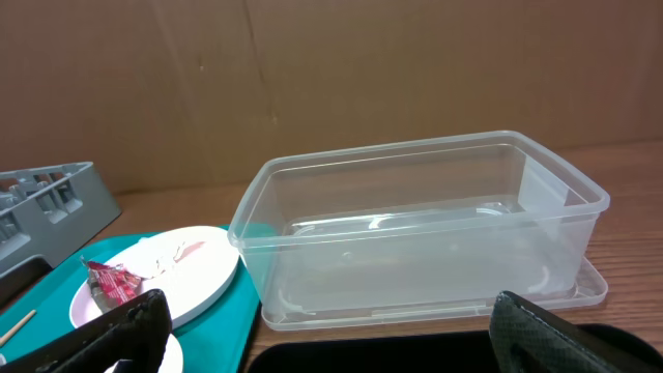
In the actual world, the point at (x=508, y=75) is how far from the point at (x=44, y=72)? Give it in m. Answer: 0.796 meters
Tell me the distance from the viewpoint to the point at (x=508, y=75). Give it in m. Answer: 0.535 meters
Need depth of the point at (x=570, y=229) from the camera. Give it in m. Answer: 0.261 meters
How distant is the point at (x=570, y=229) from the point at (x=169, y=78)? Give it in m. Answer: 0.602 meters
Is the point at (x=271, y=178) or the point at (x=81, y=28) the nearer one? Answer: The point at (x=271, y=178)
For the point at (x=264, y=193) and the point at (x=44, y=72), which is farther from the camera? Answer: The point at (x=44, y=72)
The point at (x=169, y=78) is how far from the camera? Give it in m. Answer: 0.577 meters
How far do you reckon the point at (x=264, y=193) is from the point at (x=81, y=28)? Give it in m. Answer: 0.458 meters
